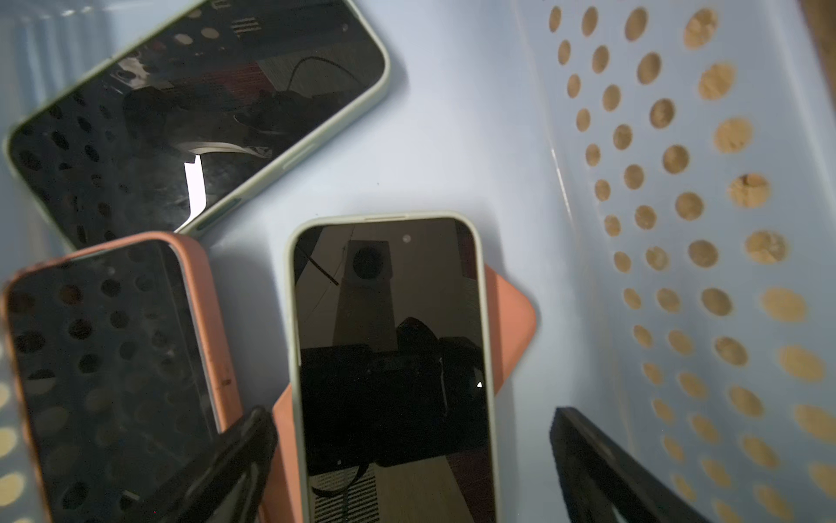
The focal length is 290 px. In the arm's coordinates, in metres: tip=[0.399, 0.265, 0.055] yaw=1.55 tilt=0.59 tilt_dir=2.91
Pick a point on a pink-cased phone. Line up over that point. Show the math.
Pink-cased phone: at (515, 327)
Spot straight below the gripper: (405, 397)
Gap right in the picture ≈ 0.049 m
Gap up in the picture ≈ 0.027 m
Picture right, in the arm's axes = (cos(yaw), sin(yaw)) = (cos(1.55), sin(1.55)) = (0.021, 1.000)
Picture up, in the arm's axes = (-sin(yaw), cos(yaw)) = (-1.000, 0.021)
Move = gap right × picture right + gap up × picture up = 0.049 × (0.021, 1.000) + 0.027 × (-1.000, 0.021) = (-0.026, 0.050) m
Goal = tip + move = (0.399, 0.265) + (-0.026, 0.050) = (0.373, 0.315) m
Length of the move = √((-0.026)² + 0.050²) = 0.056 m
Lined up already (within 0.02 m)? 0.056 ≥ 0.02, so no
